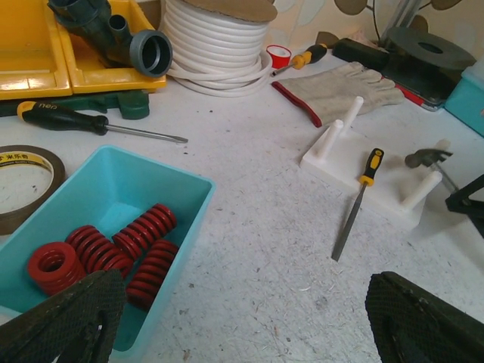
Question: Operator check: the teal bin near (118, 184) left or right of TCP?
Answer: Hmm, left.

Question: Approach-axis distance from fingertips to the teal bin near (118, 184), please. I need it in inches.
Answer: About 7.3in, forward only.

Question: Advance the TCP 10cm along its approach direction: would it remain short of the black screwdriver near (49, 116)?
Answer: yes

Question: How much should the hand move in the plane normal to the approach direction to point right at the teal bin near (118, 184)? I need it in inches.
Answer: You'd move 5.0in to the left and 2.0in down.

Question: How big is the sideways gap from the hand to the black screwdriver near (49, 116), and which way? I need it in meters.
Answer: Close to 0.232m to the left.

